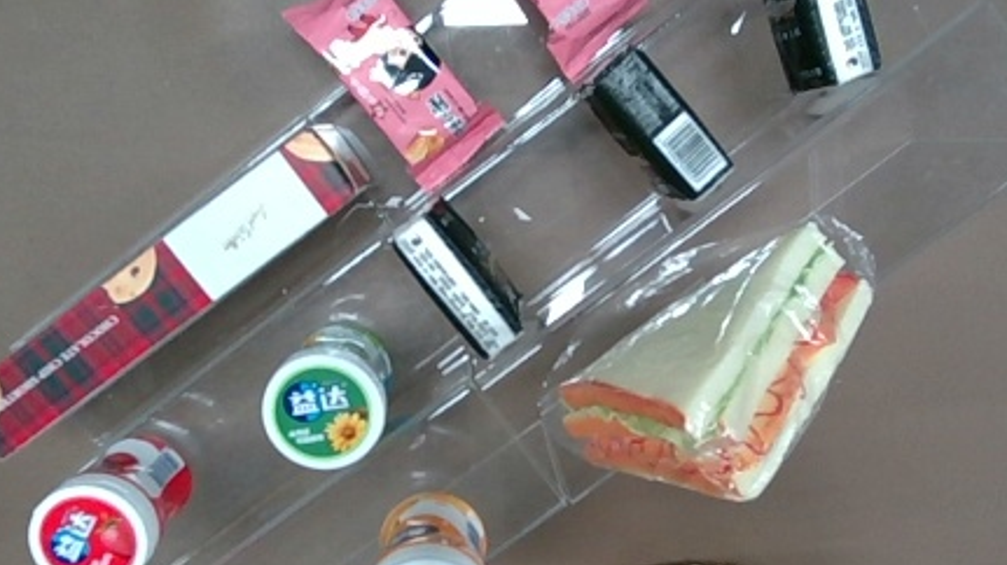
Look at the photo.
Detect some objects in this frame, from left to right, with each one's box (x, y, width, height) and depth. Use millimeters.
1. white lidded plastic bottle: [262, 322, 131, 147]; 406 mm
2. wrapped sandwich: [558, 222, 316, 278]; 329 mm
3. small black box: [589, 49, 142, 152]; 406 mm

